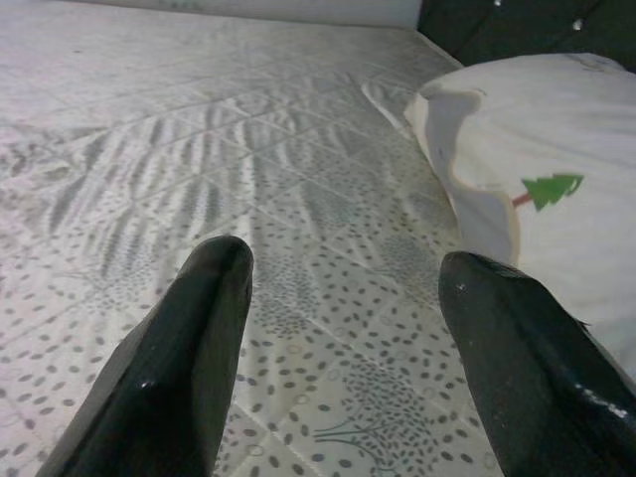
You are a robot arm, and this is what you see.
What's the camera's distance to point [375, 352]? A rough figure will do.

About 0.35m.

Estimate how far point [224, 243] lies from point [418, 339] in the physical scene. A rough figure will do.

About 0.31m.

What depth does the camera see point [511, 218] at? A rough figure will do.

About 0.38m.

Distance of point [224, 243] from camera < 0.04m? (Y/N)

N.

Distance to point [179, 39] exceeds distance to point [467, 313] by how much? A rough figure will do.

About 0.90m.

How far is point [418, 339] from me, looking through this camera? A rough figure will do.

About 0.37m.

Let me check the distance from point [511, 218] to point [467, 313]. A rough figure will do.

About 0.33m.

